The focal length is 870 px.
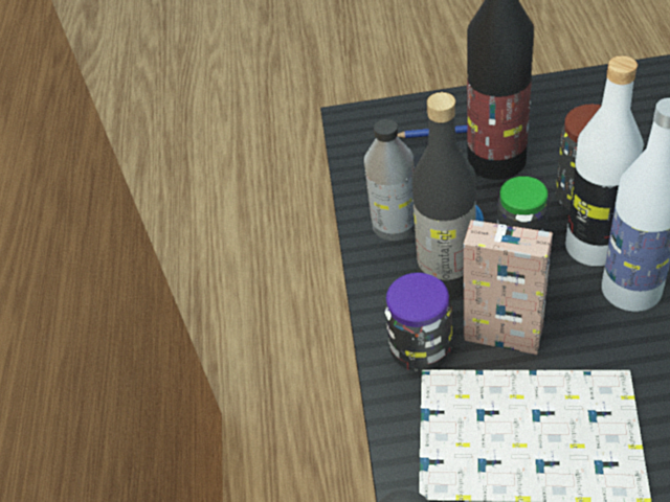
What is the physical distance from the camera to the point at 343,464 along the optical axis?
6.520ft

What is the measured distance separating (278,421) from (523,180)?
117.2cm

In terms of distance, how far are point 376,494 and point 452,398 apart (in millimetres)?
145

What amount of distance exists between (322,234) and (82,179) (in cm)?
123.6

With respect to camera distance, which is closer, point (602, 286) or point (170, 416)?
point (602, 286)

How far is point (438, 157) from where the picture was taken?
990 millimetres

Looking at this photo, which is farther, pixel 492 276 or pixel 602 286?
pixel 602 286

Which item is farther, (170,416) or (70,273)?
(170,416)

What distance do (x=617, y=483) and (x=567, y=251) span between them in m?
0.348

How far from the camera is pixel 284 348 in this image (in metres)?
2.223

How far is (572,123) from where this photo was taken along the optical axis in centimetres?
113.8

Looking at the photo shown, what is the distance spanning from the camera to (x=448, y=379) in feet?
3.447

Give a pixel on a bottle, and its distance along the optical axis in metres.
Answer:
(443, 199), 1.010 metres

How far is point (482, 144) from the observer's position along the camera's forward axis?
124.4 centimetres

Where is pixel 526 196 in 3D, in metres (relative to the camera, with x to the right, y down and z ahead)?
(0.236, -0.068, 1.069)

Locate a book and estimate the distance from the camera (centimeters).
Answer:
(530,437), 98.6 centimeters

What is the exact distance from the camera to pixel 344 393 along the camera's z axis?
2.112 m

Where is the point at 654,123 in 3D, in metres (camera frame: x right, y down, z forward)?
(0.340, -0.135, 0.916)

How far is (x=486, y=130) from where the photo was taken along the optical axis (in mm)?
1219
